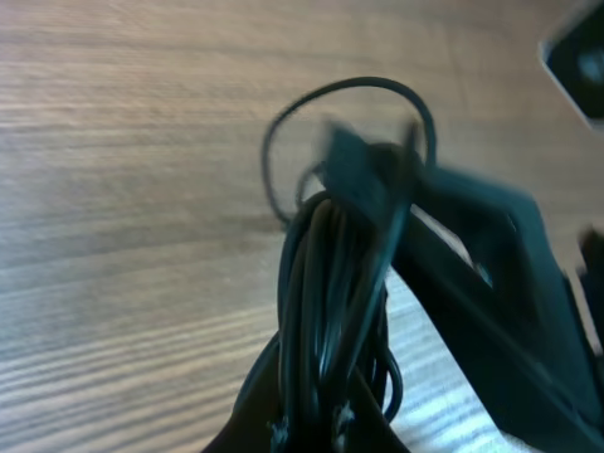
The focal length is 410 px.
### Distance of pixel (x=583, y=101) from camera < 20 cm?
yes

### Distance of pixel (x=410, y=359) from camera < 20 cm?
no

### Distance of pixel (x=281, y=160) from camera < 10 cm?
no

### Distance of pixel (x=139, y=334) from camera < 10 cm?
no

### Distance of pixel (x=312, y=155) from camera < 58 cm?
yes

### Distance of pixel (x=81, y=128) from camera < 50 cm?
yes

